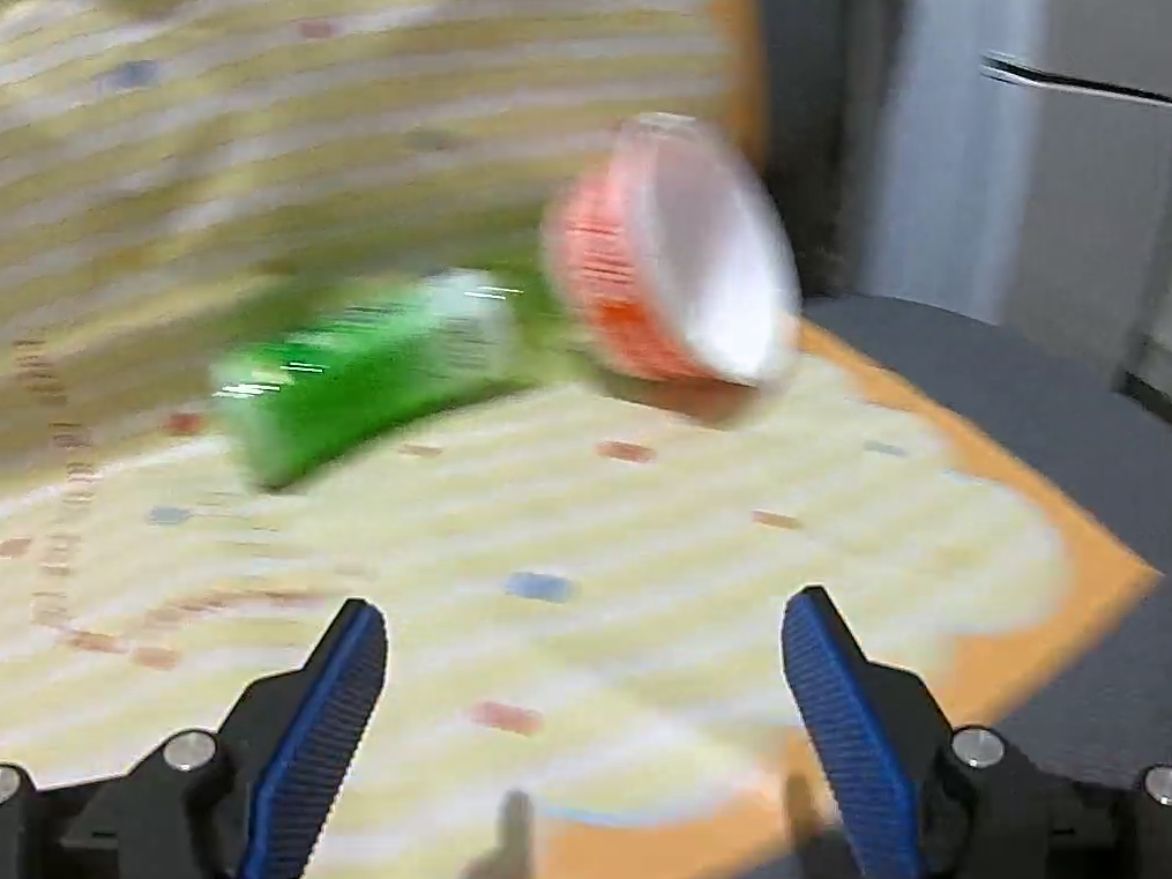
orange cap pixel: Not visible.
